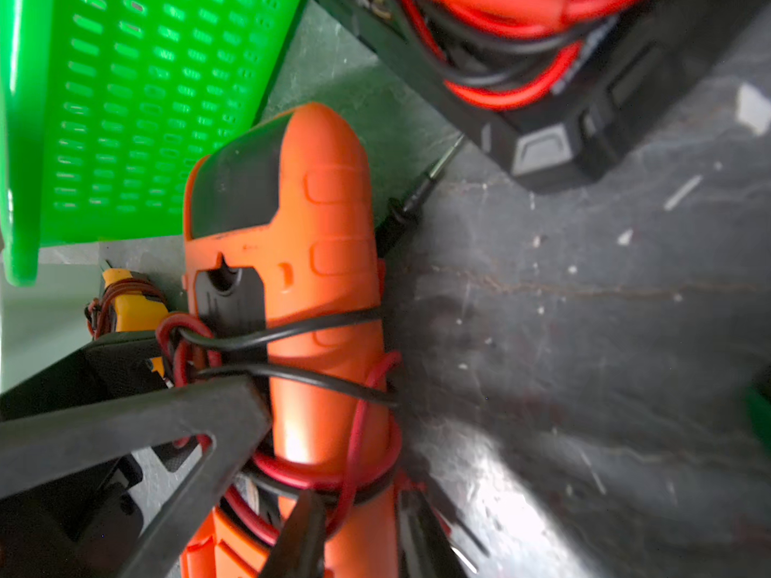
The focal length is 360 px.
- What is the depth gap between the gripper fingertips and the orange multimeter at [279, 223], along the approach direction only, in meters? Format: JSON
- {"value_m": 0.028}
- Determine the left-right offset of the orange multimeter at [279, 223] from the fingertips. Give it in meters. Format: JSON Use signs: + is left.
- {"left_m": 0.023}
